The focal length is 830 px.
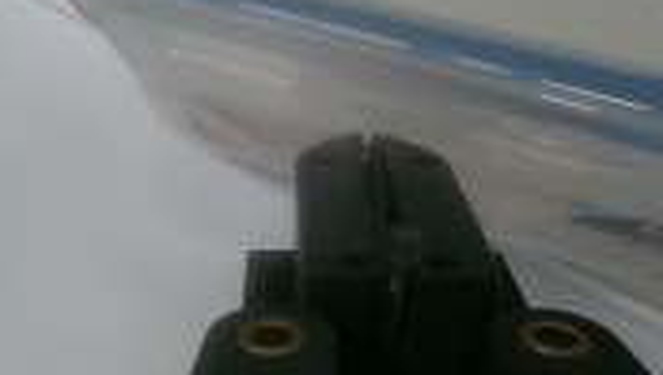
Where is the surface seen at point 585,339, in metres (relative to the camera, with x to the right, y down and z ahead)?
(0.023, 0.014, 0.076)

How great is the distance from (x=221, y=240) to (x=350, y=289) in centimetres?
8.6

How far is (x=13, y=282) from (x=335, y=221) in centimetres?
10.1

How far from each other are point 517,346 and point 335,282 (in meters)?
0.017

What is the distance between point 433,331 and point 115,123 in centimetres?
11.9

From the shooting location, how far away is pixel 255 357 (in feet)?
0.229

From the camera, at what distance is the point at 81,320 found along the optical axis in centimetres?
15.5

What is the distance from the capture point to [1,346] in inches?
6.07

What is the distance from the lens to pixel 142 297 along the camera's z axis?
156 millimetres

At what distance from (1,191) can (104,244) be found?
1.14 inches

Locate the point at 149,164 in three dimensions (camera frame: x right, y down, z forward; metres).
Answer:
(-0.039, -0.005, 0.172)

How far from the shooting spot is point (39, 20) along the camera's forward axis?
7.82 inches

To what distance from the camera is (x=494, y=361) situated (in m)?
0.073

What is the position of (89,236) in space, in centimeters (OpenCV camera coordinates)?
(-4.9, 1.0, 16.5)

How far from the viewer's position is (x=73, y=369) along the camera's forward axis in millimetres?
150

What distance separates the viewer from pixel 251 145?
156mm

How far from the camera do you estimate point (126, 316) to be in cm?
15.5
